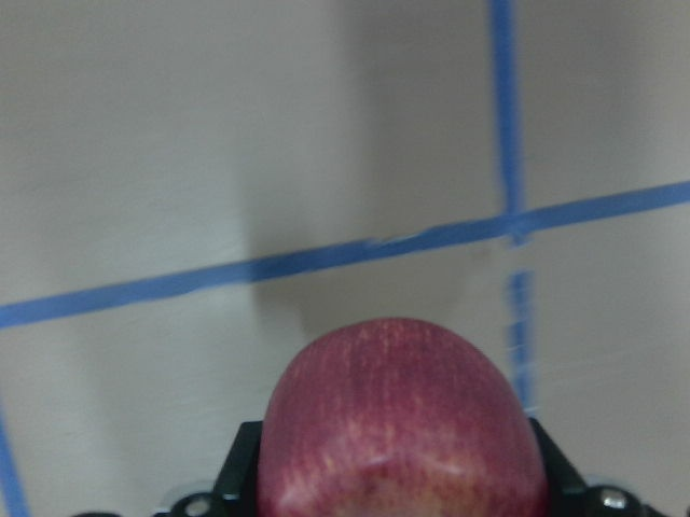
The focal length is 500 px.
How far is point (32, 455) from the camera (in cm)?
22.3
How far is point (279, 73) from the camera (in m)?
0.20
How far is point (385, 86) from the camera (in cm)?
20.4
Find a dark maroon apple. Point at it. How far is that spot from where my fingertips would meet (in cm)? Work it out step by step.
Where the fingertips would meet: pixel (386, 439), depth ≈ 16.0 cm
Dark maroon apple: pixel (394, 420), depth ≈ 11.6 cm
Ahead = object depth − fingertip depth = 11.6 − 16.0 = -4.4 cm
Right of the fingertips ≈ -0.2 cm
Down from the fingertips ≈ -2.0 cm
Straight-line distance = √(ahead² + right² + down²) = √((-4.4)² + (-0.2)² + (-2.0)²) = 4.8 cm
